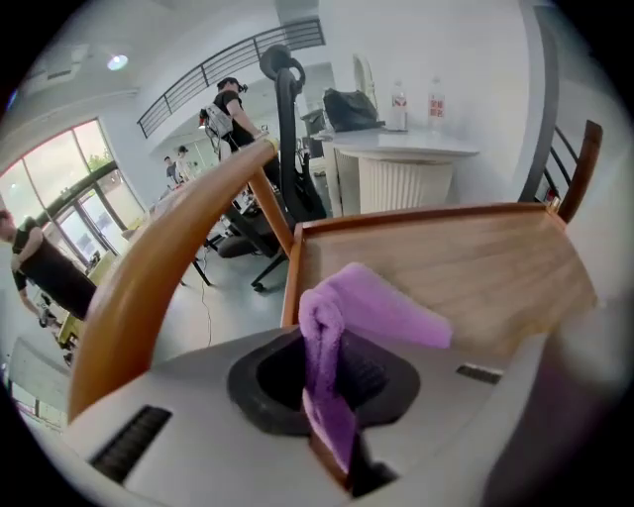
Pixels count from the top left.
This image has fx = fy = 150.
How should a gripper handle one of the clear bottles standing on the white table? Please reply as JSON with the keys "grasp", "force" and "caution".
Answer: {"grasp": "close around the middle of the body from the side", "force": "gentle but firm", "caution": "keep it upright and avoid squeezing it or knocking over its neighbour"}
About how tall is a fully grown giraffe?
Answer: A fully grown giraffe is usually about 4.3 to 5.7 metres tall.
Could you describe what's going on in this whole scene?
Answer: A gripper holds a soft purple cloth over a wooden surface with a raised rim, in a bright, white-walled room. Behind it are a black office chair, a white table with bottles and a dark bag, and several people in the background. Large windows let in light on the left, and a dark railing runs along an upper level.
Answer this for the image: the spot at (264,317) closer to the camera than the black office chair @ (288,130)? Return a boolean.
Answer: false
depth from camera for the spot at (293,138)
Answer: 41.8 cm
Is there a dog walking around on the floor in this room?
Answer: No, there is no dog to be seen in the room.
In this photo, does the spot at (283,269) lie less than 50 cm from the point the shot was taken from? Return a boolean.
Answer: false
